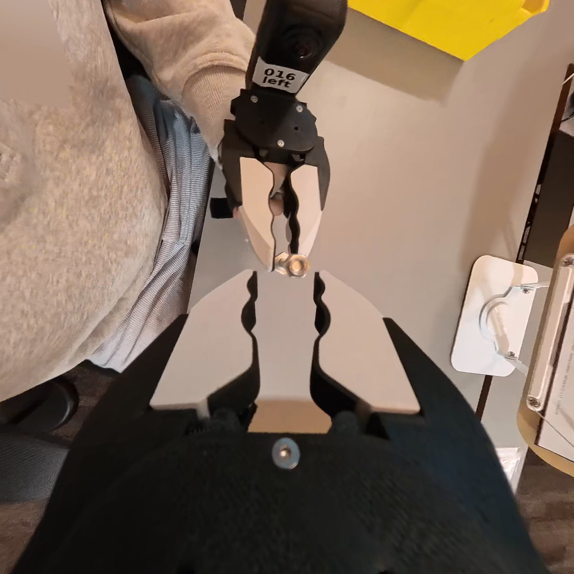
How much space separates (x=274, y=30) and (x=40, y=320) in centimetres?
26.4

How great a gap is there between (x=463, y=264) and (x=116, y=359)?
0.637 m

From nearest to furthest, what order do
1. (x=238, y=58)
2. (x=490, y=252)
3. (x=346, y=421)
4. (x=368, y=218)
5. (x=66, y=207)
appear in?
(x=346, y=421), (x=66, y=207), (x=238, y=58), (x=368, y=218), (x=490, y=252)

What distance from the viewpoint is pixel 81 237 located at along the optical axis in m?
0.220

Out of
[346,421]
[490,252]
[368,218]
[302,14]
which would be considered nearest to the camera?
[346,421]

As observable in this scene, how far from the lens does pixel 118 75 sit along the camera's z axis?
0.706 feet

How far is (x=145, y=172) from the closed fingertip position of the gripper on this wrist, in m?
0.262

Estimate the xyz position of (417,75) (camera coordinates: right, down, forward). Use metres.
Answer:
(0.209, -0.338, 0.385)

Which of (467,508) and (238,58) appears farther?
(238,58)

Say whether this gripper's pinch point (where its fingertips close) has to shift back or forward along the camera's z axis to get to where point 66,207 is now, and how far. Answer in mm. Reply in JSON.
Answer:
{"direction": "forward", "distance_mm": 61}

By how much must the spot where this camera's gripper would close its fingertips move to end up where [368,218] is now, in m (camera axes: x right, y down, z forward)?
(0.133, -0.105, 0.247)

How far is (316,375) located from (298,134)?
20.8cm

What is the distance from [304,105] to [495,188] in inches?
17.10

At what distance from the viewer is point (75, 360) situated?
0.892ft

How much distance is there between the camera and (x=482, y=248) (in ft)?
1.480

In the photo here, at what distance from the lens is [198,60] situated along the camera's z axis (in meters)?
0.240

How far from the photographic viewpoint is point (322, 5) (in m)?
0.131

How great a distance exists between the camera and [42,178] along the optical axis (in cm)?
18.5

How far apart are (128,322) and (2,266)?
0.230 metres

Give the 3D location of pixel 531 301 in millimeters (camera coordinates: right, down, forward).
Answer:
(492, 29, 485)

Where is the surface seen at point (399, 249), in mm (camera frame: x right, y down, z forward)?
(193, -65, 412)

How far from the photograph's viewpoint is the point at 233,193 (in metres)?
0.188

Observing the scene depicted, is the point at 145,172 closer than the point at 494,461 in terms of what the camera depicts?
No

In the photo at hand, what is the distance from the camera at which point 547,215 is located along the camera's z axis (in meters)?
0.478

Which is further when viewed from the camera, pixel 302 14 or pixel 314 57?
pixel 314 57

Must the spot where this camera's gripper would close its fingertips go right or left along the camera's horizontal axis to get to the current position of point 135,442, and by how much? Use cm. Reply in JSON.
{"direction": "left", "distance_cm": 3.4}

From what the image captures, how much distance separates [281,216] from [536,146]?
0.515 m
